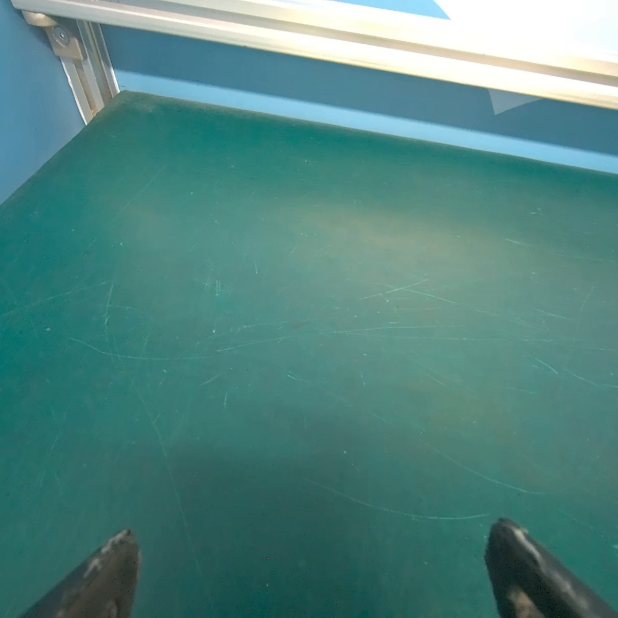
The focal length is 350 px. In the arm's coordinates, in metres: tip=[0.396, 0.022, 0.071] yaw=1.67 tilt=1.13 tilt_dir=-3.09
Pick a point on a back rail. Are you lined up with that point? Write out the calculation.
Back rail: pixel (412, 48)
Where the gripper would land if lowered vertically: (295, 569)
Offset right in the picture ≈ 0.081 m
Offset up in the picture ≈ 0.313 m
Picture right, in the arm's axes = (cos(yaw), sin(yaw)) = (cos(1.67), sin(1.67)) = (-0.099, 0.995)
Picture up, in the arm's axes = (-sin(yaw), cos(yaw)) = (-0.995, -0.099)
Move = offset right · picture right + offset up · picture up = 0.081 · (-0.099, 0.995) + 0.313 · (-0.995, -0.099) = (-0.319, 0.050) m
New position = tip + move = (0.396, 0.022) + (-0.319, 0.050) = (0.077, 0.072) m
Length of the move = √((-0.319)² + 0.050²) = 0.323 m
Lined up (within 0.02 m)? 0.323 ≥ 0.02, so no
